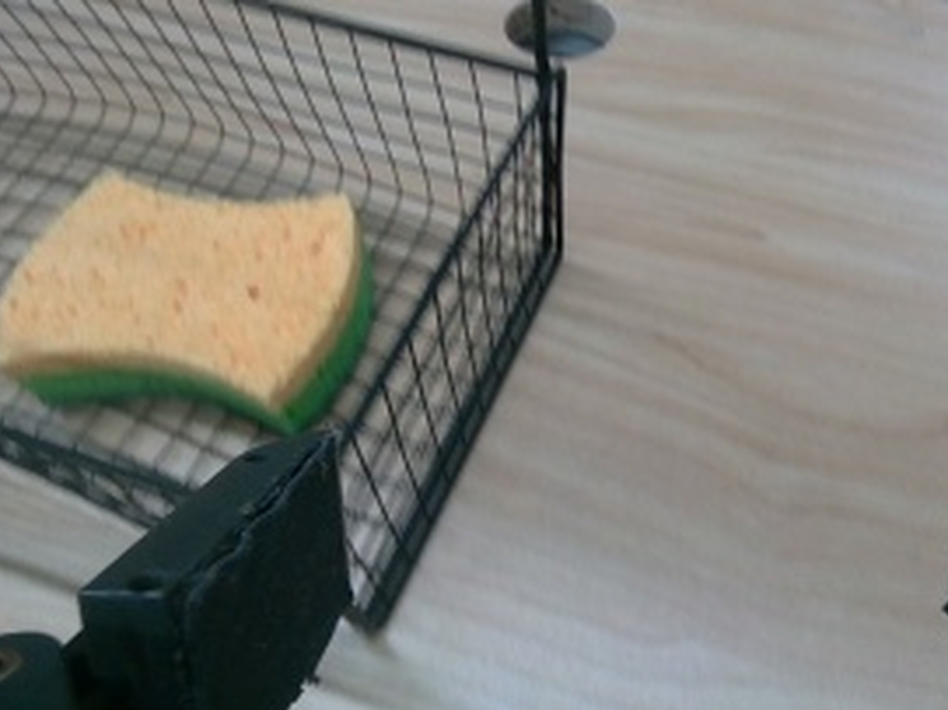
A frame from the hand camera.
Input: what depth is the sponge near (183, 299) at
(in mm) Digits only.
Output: 220
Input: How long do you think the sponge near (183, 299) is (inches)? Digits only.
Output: 4.2
